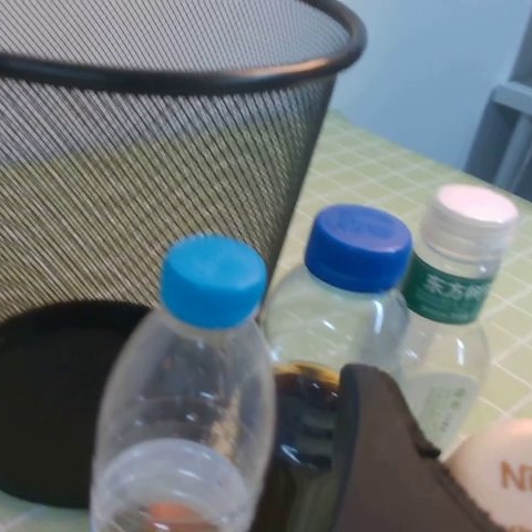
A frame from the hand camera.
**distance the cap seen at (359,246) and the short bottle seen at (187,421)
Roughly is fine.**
~9 cm

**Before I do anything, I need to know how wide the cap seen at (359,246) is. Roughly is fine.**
~4 cm

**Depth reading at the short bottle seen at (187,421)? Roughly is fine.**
~22 cm

